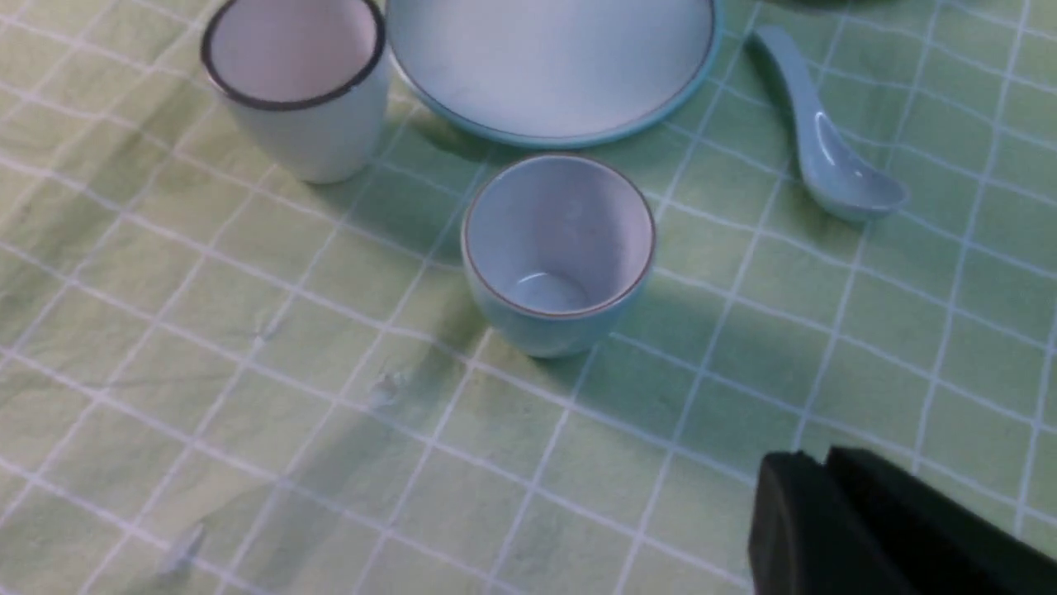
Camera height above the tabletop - 13 inches
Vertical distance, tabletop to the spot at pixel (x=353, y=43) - 2 inches
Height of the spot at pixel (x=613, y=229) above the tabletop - 2 inches
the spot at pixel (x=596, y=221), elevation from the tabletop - 2 inches
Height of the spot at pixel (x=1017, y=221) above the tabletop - 0 inches
